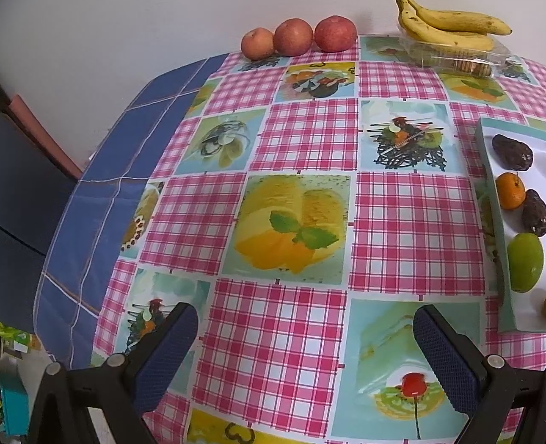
<question>Please report the distance between the lens and the spot at pixel x=277, y=143.</question>
<answer>30.7 centimeters.</answer>
<question>I want to know how far the spot at pixel x=287, y=356 is from the spot at pixel x=150, y=289.</question>
<answer>17.0 centimeters.</answer>
<question>How far does the spot at pixel x=252, y=375 lie from the point of view of this shot?</question>
<answer>18.7 centimeters.</answer>
<question>Next, the distance between the spot at pixel x=217, y=197 and the spot at pixel x=277, y=143.</question>
<answer>9.6 centimeters.</answer>
<question>Quick one: the spot at pixel x=427, y=417 or the spot at pixel x=217, y=197, which is farther out from the camera?</question>
<answer>The spot at pixel x=217, y=197.</answer>
<question>How distant is the spot at pixel x=252, y=375 from the spot at pixel x=158, y=70?</question>
<answer>75.4 centimeters.</answer>
<question>What's the z-distance of the spot at pixel x=287, y=356 from the camera?</question>
<answer>18.8 centimeters.</answer>
